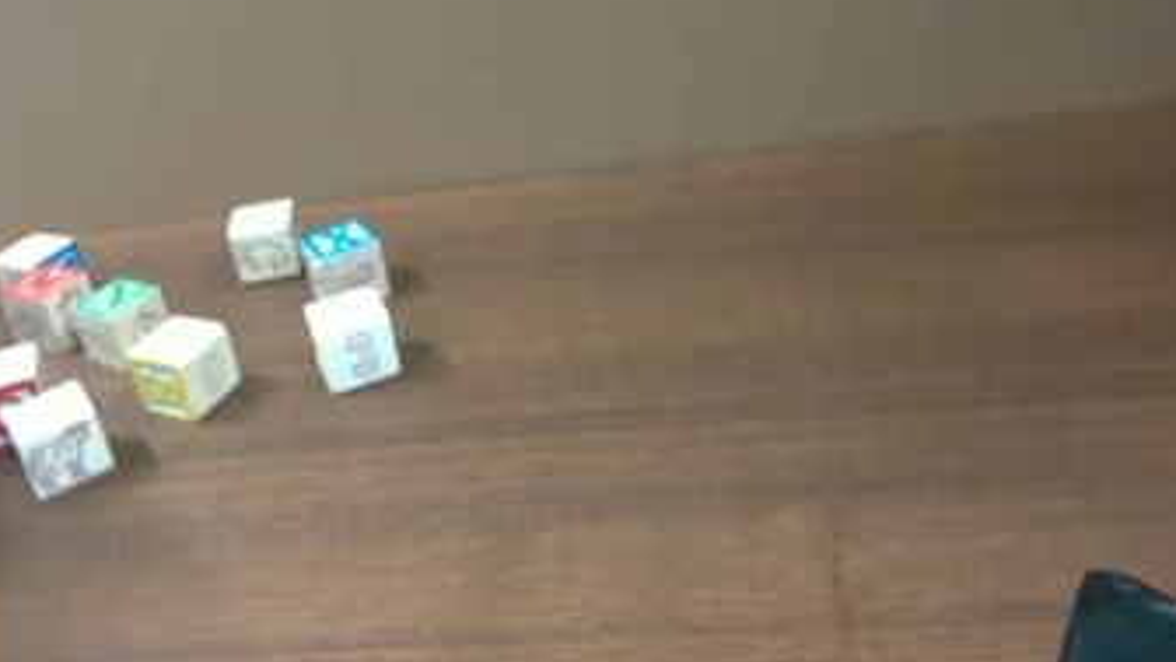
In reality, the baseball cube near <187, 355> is 41 millimetres wide.
